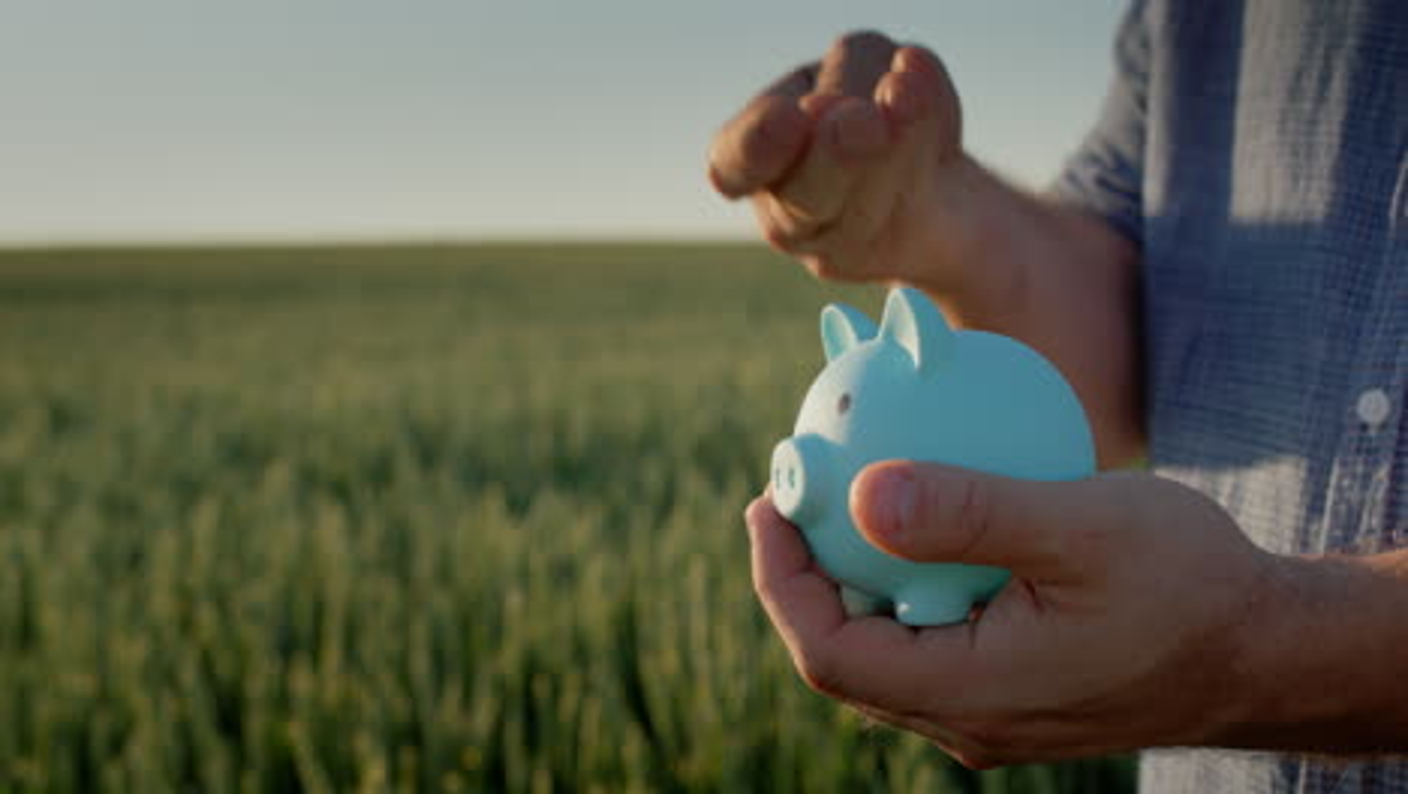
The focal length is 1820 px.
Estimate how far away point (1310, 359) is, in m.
0.519
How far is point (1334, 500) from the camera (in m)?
0.497
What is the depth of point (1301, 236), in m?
0.527
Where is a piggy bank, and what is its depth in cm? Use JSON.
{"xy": [919, 422], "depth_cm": 44.3}
